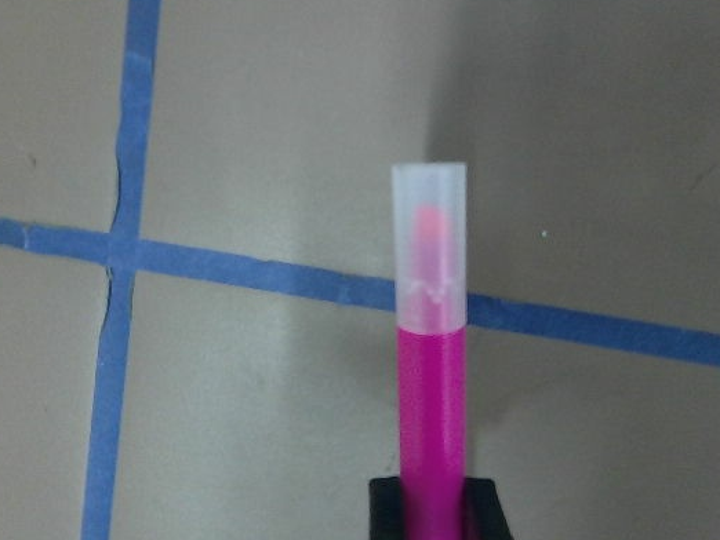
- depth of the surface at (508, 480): 0.204m.
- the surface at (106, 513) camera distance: 0.218m.
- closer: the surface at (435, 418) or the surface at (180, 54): The surface at (435, 418).
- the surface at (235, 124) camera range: 0.197m.
